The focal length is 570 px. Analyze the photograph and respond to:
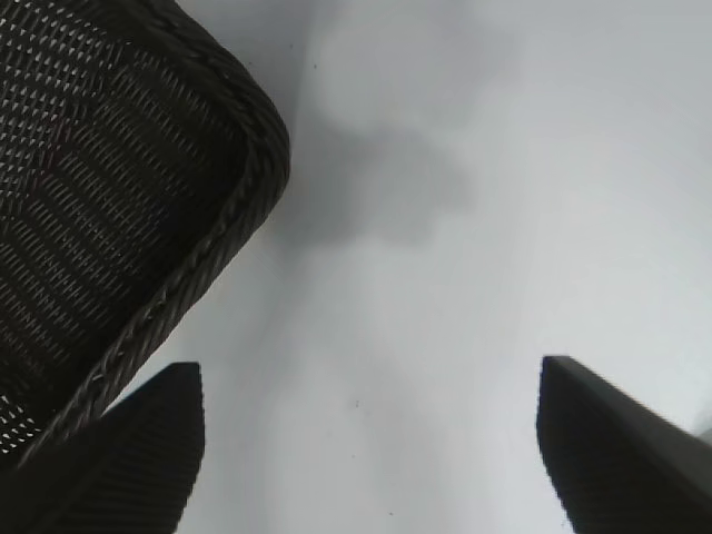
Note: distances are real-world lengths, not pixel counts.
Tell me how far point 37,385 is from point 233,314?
0.125m

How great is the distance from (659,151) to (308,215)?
19.2 cm

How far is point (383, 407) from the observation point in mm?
322

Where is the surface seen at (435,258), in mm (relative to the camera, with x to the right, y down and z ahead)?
(43, 2, 321)

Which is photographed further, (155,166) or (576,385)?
(155,166)

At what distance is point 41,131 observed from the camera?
348 mm

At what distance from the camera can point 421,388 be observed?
318mm

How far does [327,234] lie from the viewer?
334mm

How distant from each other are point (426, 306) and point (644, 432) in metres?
0.233

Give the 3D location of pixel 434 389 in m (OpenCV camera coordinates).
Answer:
(0.041, 0.075, 0.317)

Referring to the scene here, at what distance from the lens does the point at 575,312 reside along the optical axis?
0.304 meters

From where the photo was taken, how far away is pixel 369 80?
33.4 centimetres

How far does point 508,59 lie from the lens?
319mm

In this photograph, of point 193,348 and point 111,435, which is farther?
point 193,348

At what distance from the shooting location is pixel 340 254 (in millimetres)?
332

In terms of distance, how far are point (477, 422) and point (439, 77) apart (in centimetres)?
19.4

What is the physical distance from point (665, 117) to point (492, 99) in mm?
89

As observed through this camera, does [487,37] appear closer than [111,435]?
No

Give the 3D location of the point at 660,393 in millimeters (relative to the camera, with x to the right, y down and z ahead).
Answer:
(153, 71, 294)

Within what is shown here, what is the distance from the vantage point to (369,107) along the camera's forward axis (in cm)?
33.3

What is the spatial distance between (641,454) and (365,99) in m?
0.281
